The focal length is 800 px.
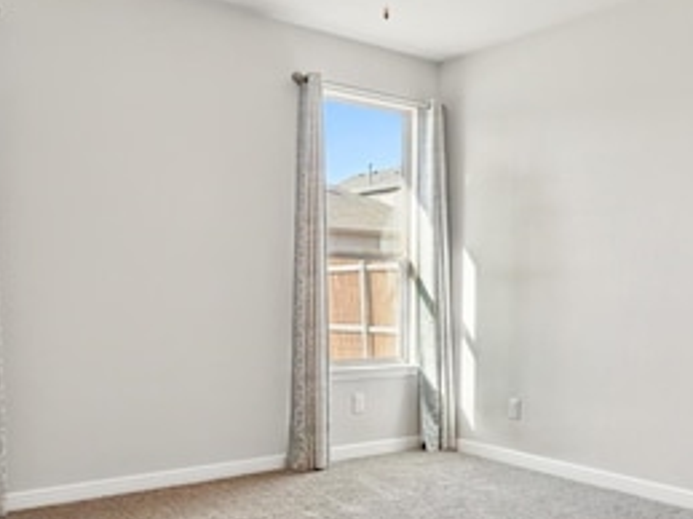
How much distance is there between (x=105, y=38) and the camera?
401cm

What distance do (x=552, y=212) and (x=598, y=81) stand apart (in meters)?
0.75

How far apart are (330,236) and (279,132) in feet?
2.37

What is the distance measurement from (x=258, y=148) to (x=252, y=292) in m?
0.80

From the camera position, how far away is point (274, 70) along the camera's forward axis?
456 cm

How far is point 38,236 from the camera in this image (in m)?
3.79

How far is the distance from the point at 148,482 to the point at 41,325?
0.97 meters

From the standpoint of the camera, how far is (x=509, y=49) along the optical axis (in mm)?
4826

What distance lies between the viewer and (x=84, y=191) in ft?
12.9

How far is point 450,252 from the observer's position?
514cm

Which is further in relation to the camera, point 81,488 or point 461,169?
point 461,169

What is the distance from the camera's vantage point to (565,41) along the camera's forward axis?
4481 millimetres

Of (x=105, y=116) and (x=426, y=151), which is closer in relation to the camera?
(x=105, y=116)

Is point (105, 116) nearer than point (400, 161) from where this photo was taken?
Yes

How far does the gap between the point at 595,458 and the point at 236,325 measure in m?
2.07

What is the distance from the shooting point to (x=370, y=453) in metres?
4.86

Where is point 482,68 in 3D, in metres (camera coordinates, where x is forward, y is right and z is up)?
(5.00, 0.86, 1.19)

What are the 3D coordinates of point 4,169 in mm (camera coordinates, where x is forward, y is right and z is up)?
(3722, -1550, 401)

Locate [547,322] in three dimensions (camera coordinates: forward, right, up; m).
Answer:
(4.48, 1.15, -0.36)

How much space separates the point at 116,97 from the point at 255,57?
2.76 ft

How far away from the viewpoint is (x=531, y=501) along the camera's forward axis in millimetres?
3829
